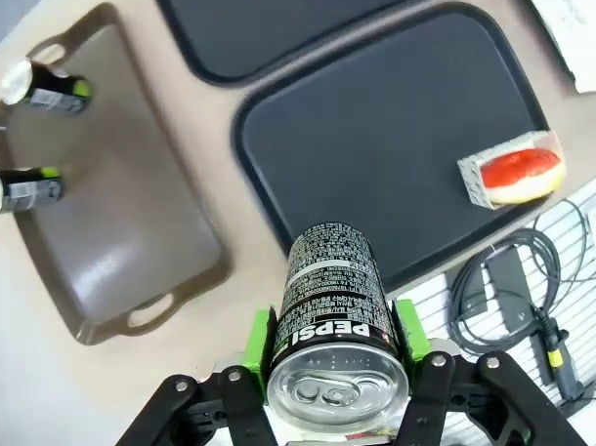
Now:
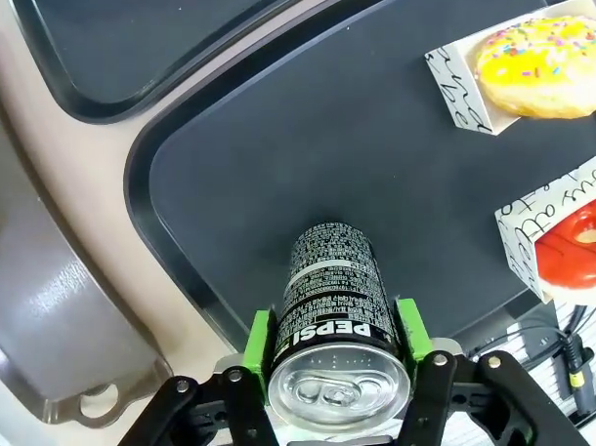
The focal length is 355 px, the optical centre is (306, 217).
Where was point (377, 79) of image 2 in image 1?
[384, 79]
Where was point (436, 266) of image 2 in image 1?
[419, 195]
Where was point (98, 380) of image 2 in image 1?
[154, 294]
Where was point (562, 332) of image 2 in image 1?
[537, 308]
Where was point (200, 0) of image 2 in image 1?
[287, 26]
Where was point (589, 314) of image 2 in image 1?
[562, 297]
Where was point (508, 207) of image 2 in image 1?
[465, 158]
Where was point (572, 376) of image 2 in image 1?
[550, 354]
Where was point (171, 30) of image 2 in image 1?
[268, 41]
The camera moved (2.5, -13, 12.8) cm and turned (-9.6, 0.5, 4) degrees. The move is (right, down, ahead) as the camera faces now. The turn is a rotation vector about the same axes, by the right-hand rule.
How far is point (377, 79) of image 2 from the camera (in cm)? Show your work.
Match in image 1: (384, 79)
Lens distortion: too large to triangulate
Depth ≈ 20.0 cm
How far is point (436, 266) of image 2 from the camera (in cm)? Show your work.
Match in image 1: (419, 195)
Lens distortion: too large to triangulate
Depth ≈ 23.8 cm
